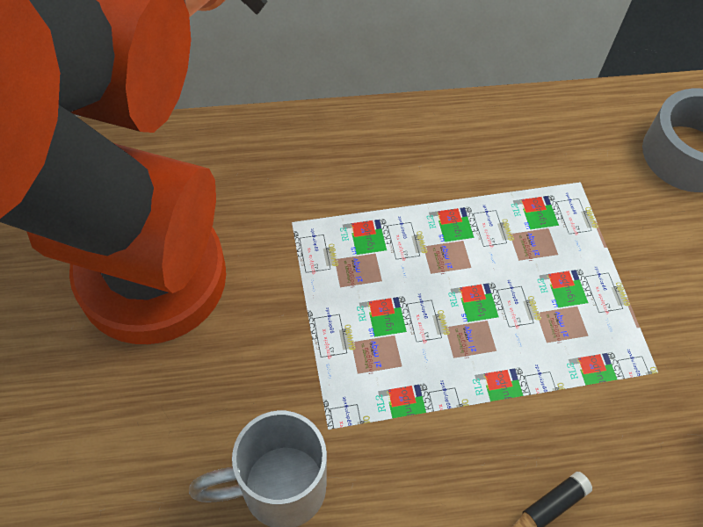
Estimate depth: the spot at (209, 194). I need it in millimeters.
approx. 623 millimetres
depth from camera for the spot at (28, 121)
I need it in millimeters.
approx. 347 millimetres
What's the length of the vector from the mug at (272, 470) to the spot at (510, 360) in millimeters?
approx. 229 millimetres
